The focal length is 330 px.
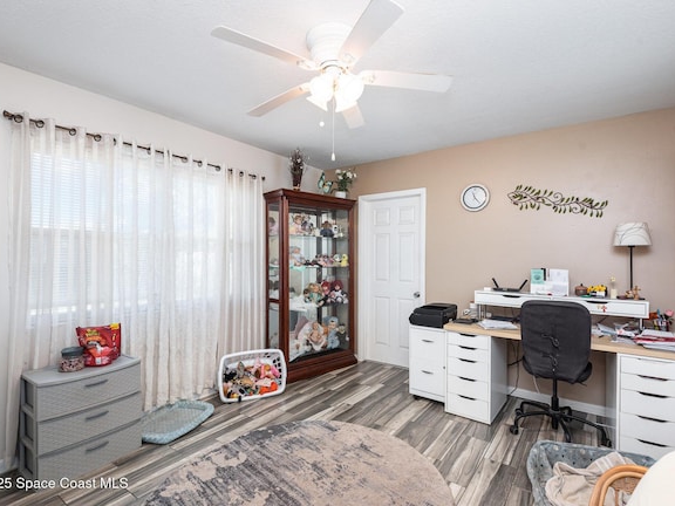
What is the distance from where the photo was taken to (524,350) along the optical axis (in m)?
2.49

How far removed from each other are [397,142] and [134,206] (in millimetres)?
2531

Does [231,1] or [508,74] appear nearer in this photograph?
[231,1]

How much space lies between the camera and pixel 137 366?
2378 mm

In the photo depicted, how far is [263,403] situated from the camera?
3.06m

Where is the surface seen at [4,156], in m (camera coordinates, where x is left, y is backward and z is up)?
(2.11, -2.14, 0.61)

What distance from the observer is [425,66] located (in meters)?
2.03

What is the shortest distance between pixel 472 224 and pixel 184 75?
290cm

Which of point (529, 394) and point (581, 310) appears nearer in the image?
point (581, 310)

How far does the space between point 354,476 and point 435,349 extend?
6.72 ft

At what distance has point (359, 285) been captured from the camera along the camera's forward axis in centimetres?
441

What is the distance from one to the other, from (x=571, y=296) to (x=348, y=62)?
2.66m

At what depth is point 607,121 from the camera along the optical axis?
9.23 feet

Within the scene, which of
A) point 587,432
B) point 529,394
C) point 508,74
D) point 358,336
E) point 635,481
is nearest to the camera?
point 635,481

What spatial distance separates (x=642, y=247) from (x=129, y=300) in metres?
4.16

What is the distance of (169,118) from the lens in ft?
9.73

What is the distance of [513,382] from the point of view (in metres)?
3.25

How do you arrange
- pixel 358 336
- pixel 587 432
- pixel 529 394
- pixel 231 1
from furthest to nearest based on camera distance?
1. pixel 358 336
2. pixel 529 394
3. pixel 587 432
4. pixel 231 1

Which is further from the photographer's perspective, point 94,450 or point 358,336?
point 358,336

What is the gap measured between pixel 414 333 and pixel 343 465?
206 cm

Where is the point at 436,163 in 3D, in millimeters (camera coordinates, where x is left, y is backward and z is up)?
(-1126, -3748, 1017)

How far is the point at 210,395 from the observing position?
3.20 m

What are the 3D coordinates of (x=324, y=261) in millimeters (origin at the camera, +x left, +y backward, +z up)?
(165, -4125, -110)
